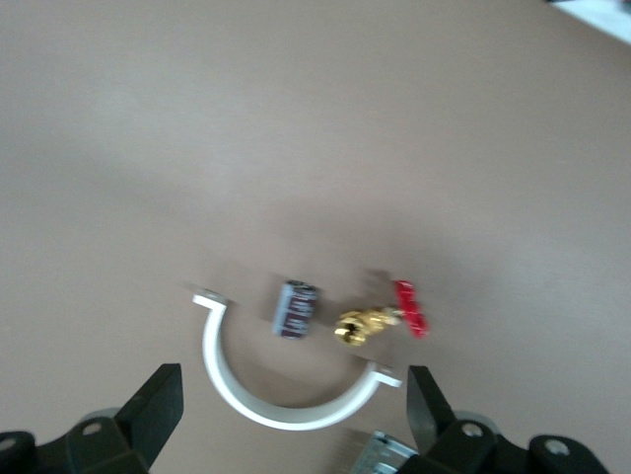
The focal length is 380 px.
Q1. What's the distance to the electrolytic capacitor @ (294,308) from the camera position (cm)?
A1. 33.5

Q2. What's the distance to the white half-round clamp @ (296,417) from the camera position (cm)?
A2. 36.2

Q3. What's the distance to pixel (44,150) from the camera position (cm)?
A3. 34.5

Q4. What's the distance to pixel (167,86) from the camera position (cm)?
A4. 33.8

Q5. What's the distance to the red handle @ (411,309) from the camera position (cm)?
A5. 32.0

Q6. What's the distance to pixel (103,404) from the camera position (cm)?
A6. 37.5

